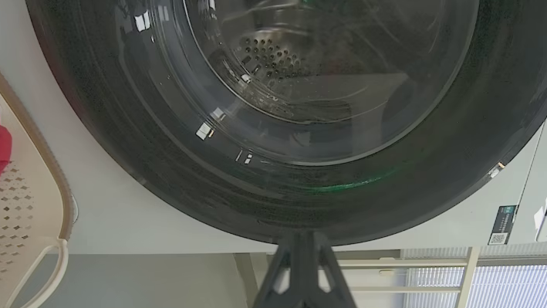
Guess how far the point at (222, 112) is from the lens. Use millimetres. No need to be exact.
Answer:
433 mm
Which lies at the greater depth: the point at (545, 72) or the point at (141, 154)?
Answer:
the point at (141, 154)
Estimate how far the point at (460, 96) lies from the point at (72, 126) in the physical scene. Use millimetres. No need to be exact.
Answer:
407 mm
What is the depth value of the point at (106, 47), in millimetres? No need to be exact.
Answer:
350 mm
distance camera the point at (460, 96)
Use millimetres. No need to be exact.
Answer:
341 mm
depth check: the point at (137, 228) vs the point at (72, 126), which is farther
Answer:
the point at (137, 228)
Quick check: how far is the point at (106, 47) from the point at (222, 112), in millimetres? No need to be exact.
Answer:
133 mm
